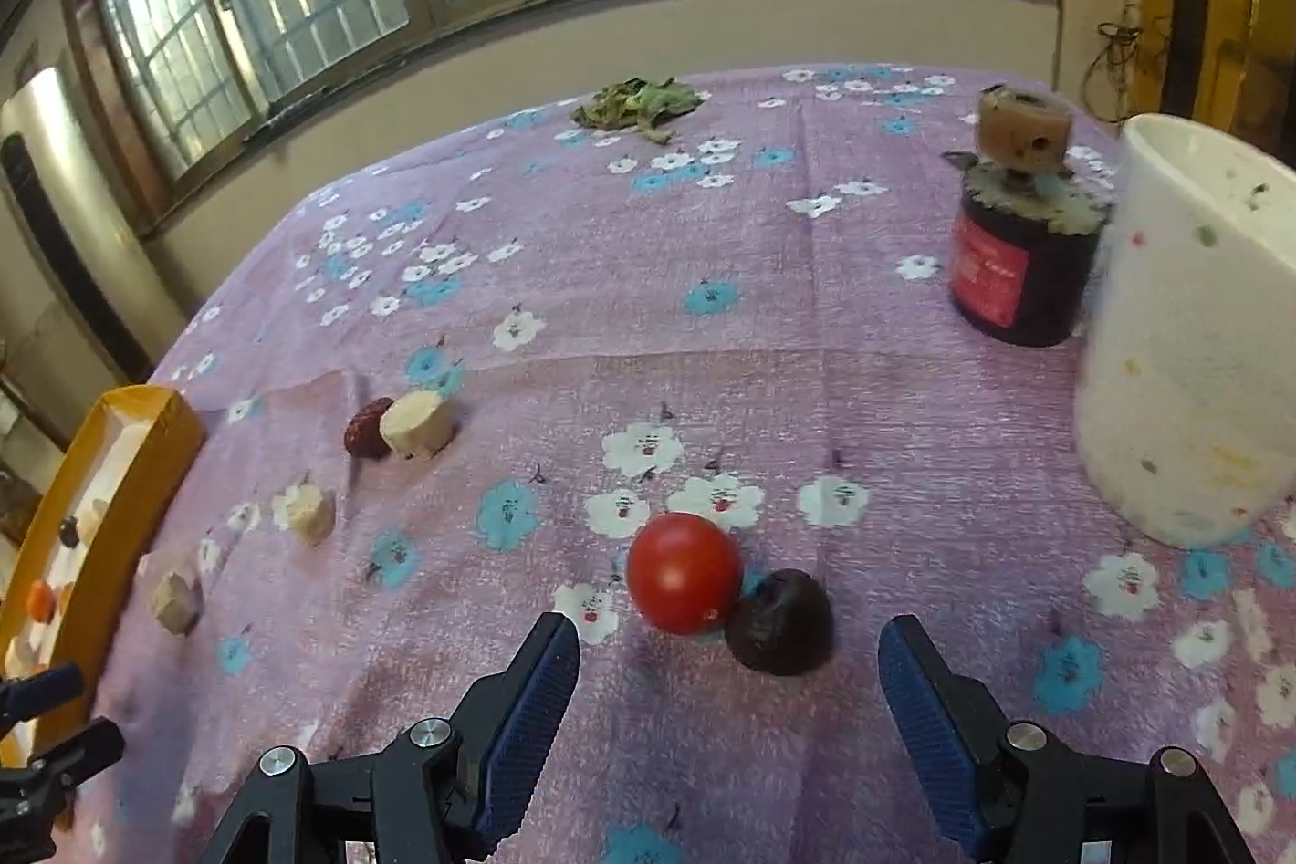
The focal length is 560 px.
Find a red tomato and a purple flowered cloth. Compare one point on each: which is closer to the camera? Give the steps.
Red tomato: at (683, 566), depth ~ 12.9 cm
Purple flowered cloth: at (718, 322), depth ~ 21.4 cm
Comparison: 12.9 < 21.4
Answer: red tomato
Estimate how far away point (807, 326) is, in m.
0.206
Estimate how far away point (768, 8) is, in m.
0.803
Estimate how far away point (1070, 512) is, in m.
0.144
